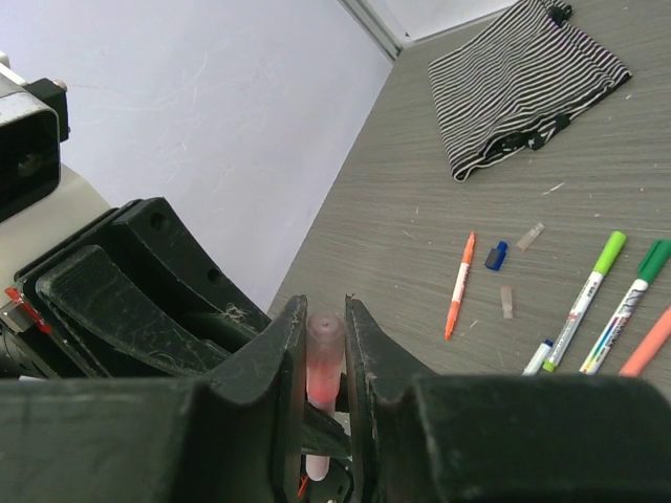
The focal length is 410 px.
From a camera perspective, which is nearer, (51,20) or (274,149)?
(51,20)

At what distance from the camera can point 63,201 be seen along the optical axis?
15.3 centimetres

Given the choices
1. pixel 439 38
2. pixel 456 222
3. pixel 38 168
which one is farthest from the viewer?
pixel 439 38

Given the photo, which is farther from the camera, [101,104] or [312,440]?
[101,104]

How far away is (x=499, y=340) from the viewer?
0.40 m

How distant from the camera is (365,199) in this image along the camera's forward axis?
661 millimetres

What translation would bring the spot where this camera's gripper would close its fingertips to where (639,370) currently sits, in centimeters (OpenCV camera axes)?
(24.1, 7.0, 16.5)

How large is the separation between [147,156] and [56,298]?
1.963ft

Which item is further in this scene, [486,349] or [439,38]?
[439,38]

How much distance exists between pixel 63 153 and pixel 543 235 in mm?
645

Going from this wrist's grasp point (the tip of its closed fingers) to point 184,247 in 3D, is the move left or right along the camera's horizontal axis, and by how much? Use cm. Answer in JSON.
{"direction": "left", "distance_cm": 5.7}

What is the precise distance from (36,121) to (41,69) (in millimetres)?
570

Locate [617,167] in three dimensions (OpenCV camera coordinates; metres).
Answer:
(0.280, -0.087, 0.397)

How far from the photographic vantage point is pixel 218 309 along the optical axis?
16.0 cm

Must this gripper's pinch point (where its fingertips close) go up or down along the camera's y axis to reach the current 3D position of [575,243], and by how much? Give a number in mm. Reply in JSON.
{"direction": "up", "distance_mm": 30}

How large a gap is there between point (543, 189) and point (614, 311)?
0.513 ft

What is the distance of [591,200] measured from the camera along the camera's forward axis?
1.311 ft

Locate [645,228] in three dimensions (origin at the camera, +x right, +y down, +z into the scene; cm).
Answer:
(27.6, -2.4, 35.6)

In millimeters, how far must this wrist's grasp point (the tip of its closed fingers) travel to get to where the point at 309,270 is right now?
533

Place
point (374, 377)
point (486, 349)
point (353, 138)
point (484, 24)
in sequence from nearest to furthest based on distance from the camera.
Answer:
point (374, 377) → point (486, 349) → point (484, 24) → point (353, 138)

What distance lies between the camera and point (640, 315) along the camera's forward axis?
1.083ft

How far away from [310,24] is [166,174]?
409mm

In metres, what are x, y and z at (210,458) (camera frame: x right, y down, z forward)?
(-0.012, 0.021, 0.042)

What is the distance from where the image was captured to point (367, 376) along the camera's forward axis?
0.08 metres

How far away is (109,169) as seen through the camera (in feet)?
2.07

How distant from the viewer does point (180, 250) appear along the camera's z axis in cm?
16.5

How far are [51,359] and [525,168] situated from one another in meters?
0.48
